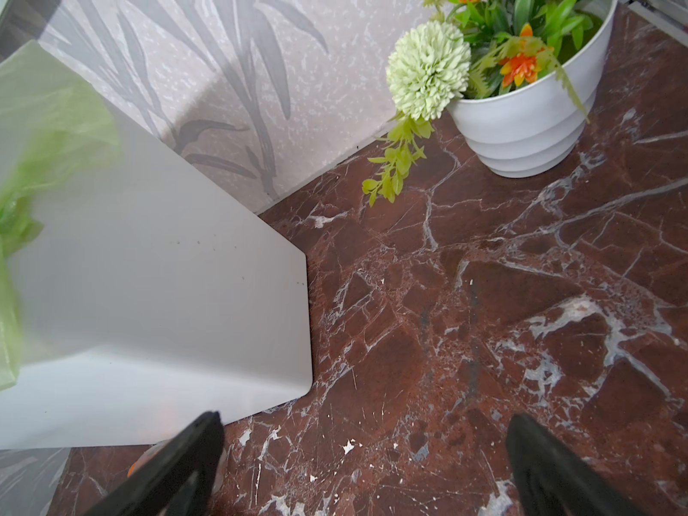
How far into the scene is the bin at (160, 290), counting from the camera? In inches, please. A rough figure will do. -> 9 in
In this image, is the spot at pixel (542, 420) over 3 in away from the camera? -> Yes
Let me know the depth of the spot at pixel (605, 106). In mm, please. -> 275 mm
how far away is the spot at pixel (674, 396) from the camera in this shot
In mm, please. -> 173 mm
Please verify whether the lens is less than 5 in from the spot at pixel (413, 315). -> No
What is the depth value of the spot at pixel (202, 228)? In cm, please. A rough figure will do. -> 29 cm
